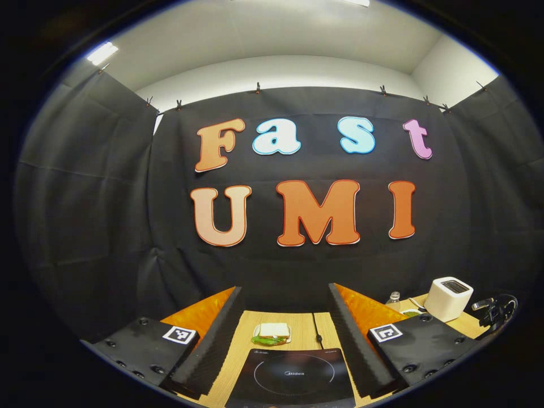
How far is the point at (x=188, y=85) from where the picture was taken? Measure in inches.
54.8 inches
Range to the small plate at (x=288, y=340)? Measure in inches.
17.3 inches
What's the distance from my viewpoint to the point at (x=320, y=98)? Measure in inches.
31.1 inches
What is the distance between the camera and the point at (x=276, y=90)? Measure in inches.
33.7 inches
